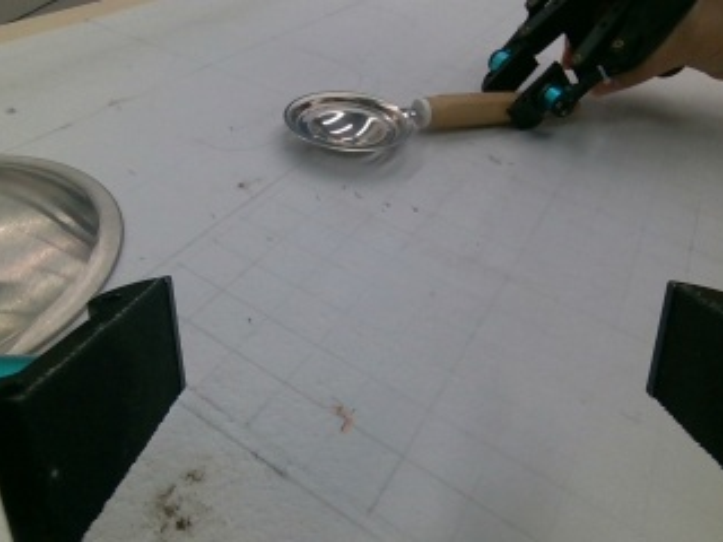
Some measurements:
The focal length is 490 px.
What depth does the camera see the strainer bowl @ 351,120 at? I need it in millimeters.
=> approximately 289 millimeters
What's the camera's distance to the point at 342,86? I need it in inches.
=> approximately 13.5 inches
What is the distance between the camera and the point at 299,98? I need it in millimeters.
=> approximately 303 millimeters
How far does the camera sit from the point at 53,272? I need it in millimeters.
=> approximately 197 millimeters
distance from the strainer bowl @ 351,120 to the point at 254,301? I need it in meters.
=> approximately 0.141 meters
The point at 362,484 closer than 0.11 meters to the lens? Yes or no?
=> no
